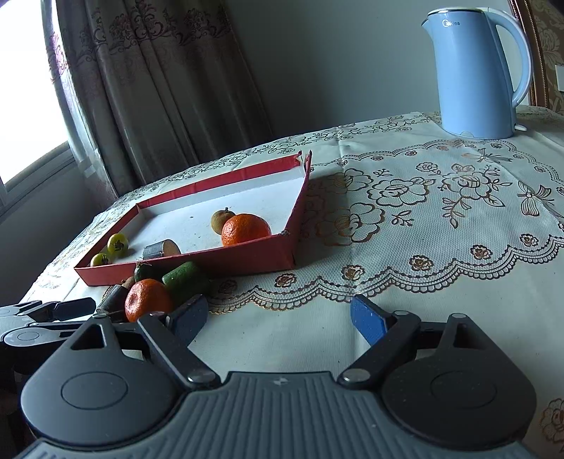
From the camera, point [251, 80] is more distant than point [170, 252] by 36 inches.
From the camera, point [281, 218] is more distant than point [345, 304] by 5 inches.
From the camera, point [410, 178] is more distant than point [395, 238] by 3 inches.
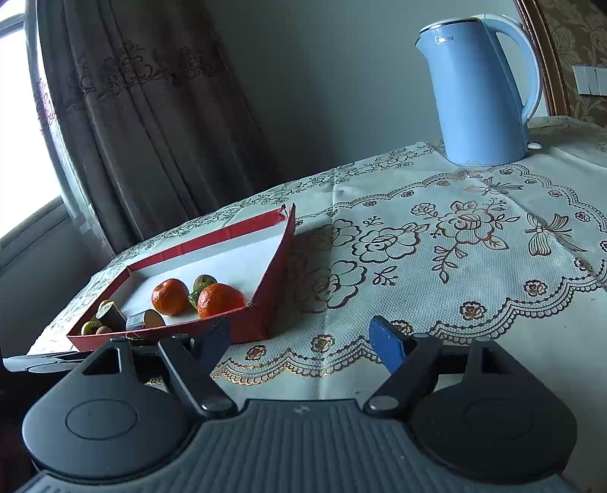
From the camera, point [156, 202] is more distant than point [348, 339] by 27 inches.
